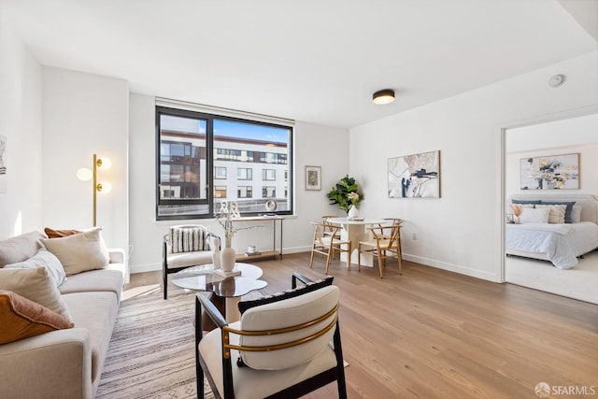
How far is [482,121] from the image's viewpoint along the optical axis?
3.75 m

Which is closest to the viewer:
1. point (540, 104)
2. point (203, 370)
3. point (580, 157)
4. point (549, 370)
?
point (203, 370)

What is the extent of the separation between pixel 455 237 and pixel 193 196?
14.1 feet

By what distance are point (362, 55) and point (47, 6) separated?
284cm

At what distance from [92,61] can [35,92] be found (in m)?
0.73

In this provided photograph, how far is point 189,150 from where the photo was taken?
4.55 meters

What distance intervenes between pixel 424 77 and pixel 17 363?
4.23 m

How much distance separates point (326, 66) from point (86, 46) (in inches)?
101

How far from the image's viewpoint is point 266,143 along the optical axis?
5398 millimetres

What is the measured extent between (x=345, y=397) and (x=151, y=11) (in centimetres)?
305

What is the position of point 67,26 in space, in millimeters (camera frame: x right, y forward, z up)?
(-2121, 2449, 1585)

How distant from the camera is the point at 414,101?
14.2 feet

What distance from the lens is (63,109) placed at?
3.29 metres

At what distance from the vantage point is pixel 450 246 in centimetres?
418

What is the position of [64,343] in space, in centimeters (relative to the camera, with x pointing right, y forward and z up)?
(-98, 111, -60)

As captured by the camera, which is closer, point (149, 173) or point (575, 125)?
point (149, 173)

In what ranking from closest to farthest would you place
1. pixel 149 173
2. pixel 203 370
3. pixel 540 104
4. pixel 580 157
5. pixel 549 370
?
pixel 203 370, pixel 549 370, pixel 540 104, pixel 149 173, pixel 580 157

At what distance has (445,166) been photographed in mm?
4242

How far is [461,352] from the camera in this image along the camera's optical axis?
2004 mm

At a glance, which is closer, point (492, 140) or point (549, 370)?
point (549, 370)

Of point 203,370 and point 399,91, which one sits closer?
point 203,370

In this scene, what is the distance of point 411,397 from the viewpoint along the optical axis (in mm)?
1569

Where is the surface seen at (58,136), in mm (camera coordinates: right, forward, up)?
(-2944, 3268, 766)
